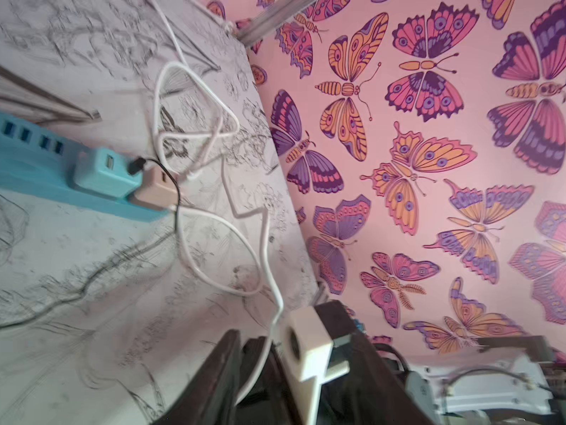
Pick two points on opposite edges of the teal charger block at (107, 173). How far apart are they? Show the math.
Real size ~ 4.0 cm
Opposite edges: (101, 194), (115, 152)
Size in pixels = sqrt((115 - 101)**2 + (194 - 152)**2) = 44 px
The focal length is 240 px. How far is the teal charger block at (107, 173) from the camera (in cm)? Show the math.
Depth = focal length * real size / size in pixels = 240 * 4.0 / 44 = 21.8 cm
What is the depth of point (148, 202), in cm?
26.4
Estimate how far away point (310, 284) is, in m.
0.679
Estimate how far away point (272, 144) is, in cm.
69.2
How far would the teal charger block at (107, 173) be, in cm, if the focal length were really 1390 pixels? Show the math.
Depth = focal length * real size / size in pixels = 1390 * 4.0 / 44 = 126.4 cm
